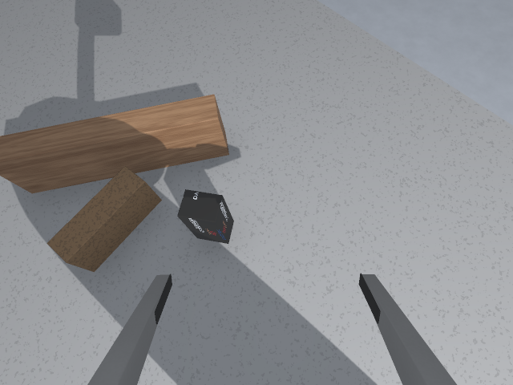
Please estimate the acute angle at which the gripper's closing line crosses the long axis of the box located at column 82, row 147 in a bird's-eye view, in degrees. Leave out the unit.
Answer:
10
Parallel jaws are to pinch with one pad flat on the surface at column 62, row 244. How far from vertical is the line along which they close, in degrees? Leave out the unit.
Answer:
0
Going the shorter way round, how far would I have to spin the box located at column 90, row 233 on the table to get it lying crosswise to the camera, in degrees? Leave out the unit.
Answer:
51
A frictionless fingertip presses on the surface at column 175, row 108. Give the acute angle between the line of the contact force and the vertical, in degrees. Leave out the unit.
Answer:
0
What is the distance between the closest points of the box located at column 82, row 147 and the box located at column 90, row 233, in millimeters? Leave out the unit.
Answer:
19
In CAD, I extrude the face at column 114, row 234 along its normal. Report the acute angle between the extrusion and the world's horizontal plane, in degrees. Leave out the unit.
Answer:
0
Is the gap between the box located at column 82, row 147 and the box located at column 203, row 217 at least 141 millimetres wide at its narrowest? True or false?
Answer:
false
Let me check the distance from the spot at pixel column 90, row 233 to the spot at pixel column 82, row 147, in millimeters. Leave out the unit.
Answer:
91
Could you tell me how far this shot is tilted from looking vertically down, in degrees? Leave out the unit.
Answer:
23
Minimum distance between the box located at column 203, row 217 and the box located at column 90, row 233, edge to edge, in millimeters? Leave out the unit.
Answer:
55
